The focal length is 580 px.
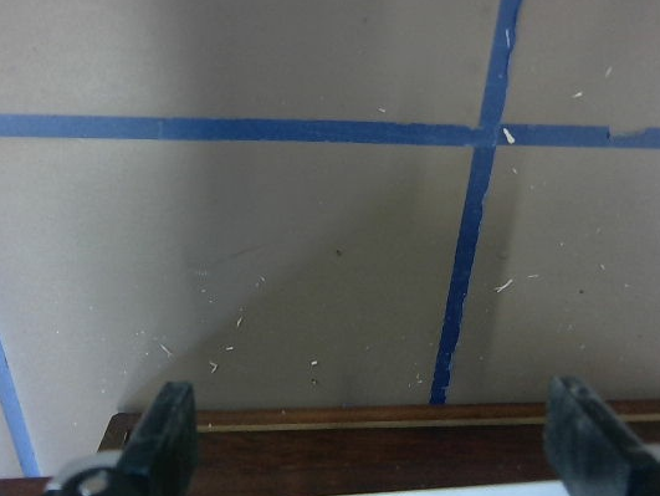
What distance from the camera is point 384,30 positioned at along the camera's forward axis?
23.2 cm

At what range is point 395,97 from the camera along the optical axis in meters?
0.245

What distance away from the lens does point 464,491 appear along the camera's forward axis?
202 millimetres

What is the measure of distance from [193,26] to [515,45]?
0.130 metres

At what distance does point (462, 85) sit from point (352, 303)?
119 mm

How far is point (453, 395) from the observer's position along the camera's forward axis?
33.1cm

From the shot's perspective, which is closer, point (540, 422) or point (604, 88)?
point (604, 88)

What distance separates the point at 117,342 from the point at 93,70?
0.458ft

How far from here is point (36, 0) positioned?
22.1cm

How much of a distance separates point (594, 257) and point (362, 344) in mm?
125

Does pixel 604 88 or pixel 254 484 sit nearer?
pixel 604 88

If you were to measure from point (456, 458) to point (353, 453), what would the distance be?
0.053 metres

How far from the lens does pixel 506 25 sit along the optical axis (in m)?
0.232

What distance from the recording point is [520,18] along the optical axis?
0.759 feet

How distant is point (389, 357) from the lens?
0.315 m

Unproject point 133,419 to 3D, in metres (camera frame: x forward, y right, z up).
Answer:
(0.320, -0.108, -0.094)

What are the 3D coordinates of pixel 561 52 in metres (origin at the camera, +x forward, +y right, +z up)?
(0.239, 0.095, 0.080)

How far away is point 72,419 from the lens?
32.7 centimetres

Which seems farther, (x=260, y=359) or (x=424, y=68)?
(x=260, y=359)

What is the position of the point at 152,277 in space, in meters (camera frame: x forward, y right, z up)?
(0.284, -0.087, -0.015)

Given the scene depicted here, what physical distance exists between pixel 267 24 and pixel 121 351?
0.183 metres

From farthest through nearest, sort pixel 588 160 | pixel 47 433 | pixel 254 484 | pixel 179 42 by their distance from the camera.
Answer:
1. pixel 47 433
2. pixel 254 484
3. pixel 588 160
4. pixel 179 42

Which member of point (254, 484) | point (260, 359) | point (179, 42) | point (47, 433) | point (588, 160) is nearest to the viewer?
point (179, 42)
